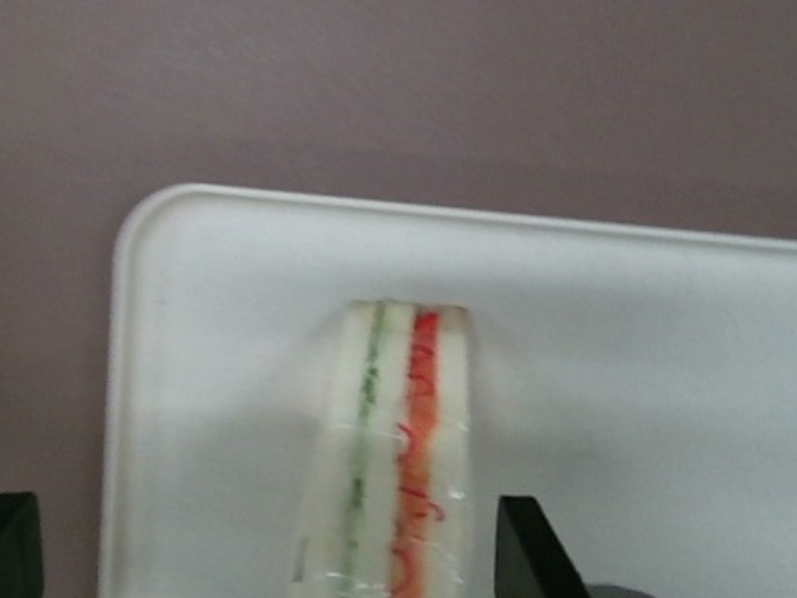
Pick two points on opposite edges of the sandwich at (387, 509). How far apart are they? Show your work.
Actual size ≈ 6.0 cm
Endpoints: (303, 497), (472, 522)
Apparent size = √((472 − 303)² + (522 − 497)²) = 171 px
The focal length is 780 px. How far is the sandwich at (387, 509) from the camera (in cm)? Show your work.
Distance = focal length × actual size ÷ apparent size = 780 × 6.0 ÷ 171 = 27.4 cm
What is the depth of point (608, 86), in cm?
30.4
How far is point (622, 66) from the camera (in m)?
0.303
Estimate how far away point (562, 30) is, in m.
0.303
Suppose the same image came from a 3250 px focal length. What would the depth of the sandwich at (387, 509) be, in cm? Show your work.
Distance = focal length × actual size ÷ apparent size = 3250 × 6.0 ÷ 171 = 114.0 cm
